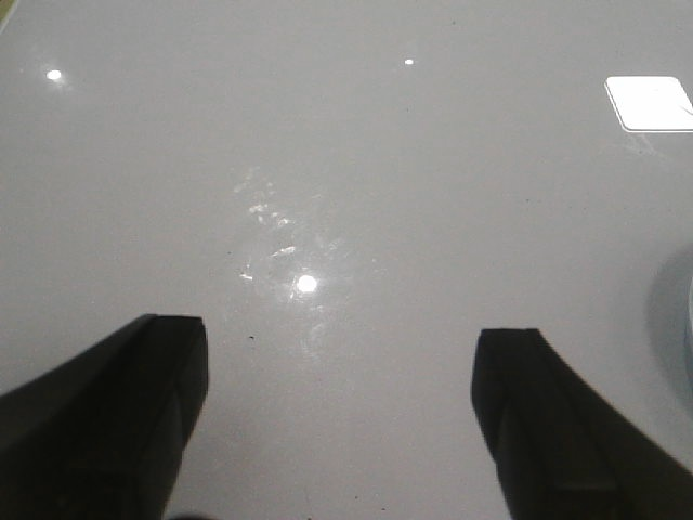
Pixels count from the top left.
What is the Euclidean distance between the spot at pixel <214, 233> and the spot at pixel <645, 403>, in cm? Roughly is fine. Straight line: 31 centimeters.
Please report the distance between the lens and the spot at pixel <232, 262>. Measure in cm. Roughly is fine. Its depth is about 38 centimeters.
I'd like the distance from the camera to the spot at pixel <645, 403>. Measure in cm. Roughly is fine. That's 33 centimeters.
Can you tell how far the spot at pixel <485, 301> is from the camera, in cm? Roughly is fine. Looks like 36 centimeters.
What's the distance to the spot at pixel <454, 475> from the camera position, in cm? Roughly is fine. Close to 30 centimeters.
